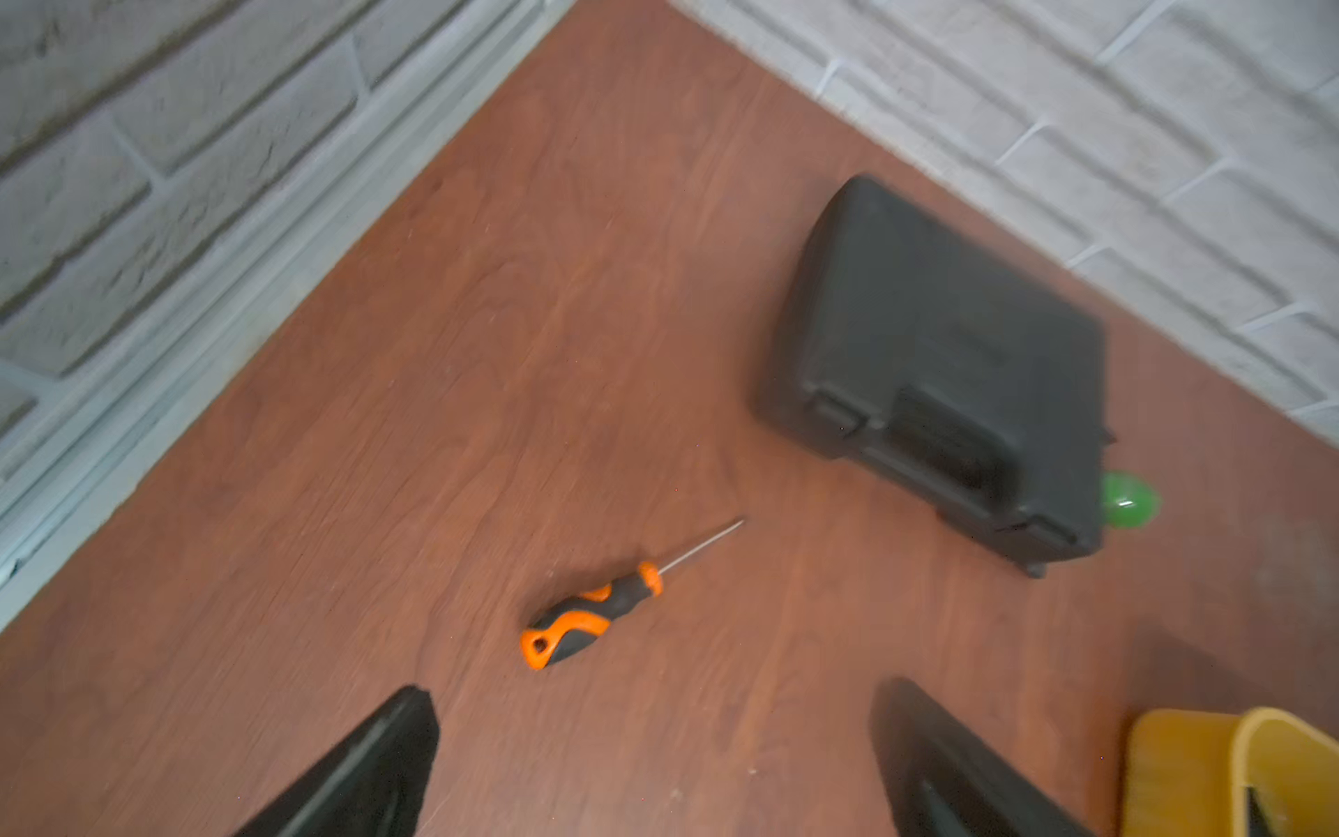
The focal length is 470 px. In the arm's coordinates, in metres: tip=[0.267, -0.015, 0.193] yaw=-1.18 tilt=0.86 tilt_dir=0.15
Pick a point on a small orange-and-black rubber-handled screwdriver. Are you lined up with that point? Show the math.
Small orange-and-black rubber-handled screwdriver: pixel (574, 623)
Going straight down, the gripper lands at: (575, 649)
Gap right in the picture ~ -0.002 m
Gap up in the picture ~ 0.012 m
Picture right, in the arm's axes = (cos(yaw), sin(yaw)) = (cos(-1.18), sin(-1.18)) = (0.381, -0.925)
Picture up, in the arm's axes = (-sin(yaw), cos(yaw)) = (0.925, 0.381)
Move = gap right * picture right + gap up * picture up = -0.002 * (0.381, -0.925) + 0.012 * (0.925, 0.381) = (0.010, 0.006) m
Target = tip + move = (0.267, -0.015) + (0.010, 0.006) = (0.277, -0.009) m
Length of the move = sqrt(0.010**2 + 0.006**2) = 0.012 m
Lined up (within 0.02 m)? 0.012 < 0.02, so yes
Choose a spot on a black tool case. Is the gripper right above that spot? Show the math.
Black tool case: pixel (936, 367)
Going straight down, the gripper lands at: (575, 649)
Gap right in the picture ~ 0.217 m
Gap up in the picture ~ 0.154 m
Picture right, in the arm's axes = (cos(yaw), sin(yaw)) = (cos(-1.18), sin(-1.18)) = (0.381, -0.925)
Picture up, in the arm's axes = (-sin(yaw), cos(yaw)) = (0.925, 0.381)
Move = gap right * picture right + gap up * picture up = 0.217 * (0.381, -0.925) + 0.154 * (0.925, 0.381) = (0.225, -0.142) m
Target = tip + move = (0.267, -0.015) + (0.225, -0.142) = (0.492, -0.157) m
Length of the move = sqrt(0.225**2 + (-0.142)**2) = 0.266 m
Lined up (within 0.02 m)? 0.266 >= 0.02, so no
